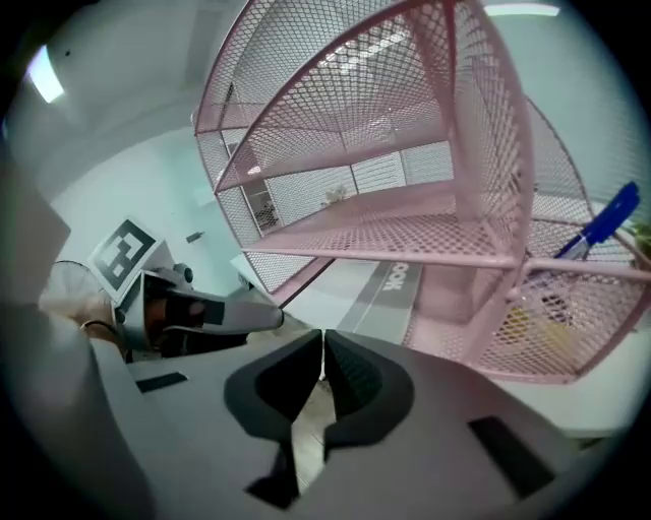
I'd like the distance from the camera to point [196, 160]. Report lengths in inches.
55.3 inches
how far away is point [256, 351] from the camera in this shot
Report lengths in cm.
6.8 centimeters
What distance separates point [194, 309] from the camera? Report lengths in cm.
10.1 centimeters
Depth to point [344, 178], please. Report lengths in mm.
725 millimeters
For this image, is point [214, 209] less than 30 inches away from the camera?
no
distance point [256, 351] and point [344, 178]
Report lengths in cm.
80.6 centimeters
